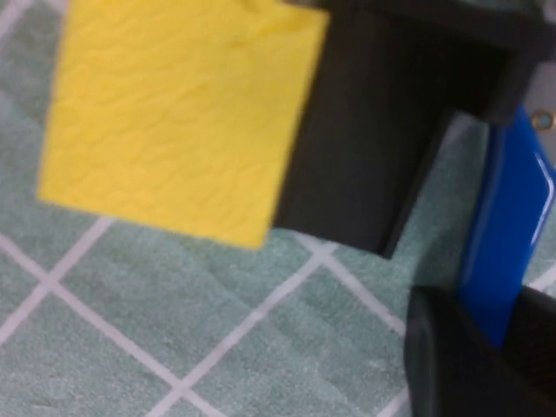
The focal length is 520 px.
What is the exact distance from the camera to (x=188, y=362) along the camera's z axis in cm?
13.6

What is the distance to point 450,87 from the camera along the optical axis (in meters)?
0.101

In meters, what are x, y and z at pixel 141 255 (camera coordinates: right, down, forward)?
(-0.032, 0.010, 0.128)

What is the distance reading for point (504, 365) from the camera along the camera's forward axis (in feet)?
0.247

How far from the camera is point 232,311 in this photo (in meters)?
0.131

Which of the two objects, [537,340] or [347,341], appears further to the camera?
[347,341]

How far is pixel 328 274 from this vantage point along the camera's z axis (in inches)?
4.98

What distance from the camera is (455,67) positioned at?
0.103 meters

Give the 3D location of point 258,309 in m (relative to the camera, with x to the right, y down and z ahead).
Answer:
(-0.004, 0.023, 0.130)

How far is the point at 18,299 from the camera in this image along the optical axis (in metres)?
0.133

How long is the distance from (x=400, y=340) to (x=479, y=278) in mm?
33

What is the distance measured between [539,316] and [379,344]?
1.74 inches

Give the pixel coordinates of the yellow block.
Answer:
[178, 114]

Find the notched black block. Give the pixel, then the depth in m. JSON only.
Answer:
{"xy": [369, 130], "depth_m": 0.103}

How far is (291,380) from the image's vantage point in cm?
13.6

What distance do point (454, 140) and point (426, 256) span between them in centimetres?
2.8

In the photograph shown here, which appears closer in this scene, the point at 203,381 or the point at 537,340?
the point at 537,340
